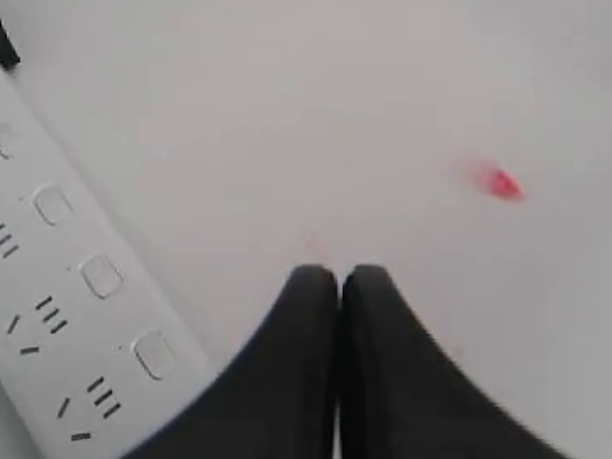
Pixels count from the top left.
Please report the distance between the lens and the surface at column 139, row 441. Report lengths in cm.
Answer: Around 33.1 cm.
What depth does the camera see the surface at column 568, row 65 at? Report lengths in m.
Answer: Looks like 0.395 m.
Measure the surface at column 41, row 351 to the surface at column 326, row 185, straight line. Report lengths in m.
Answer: Best guess: 0.140 m.
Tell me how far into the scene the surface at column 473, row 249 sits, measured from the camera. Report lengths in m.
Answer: Looks like 0.369 m.
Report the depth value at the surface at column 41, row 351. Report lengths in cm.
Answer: 34.8 cm.
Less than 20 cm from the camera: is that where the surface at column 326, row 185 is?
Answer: no
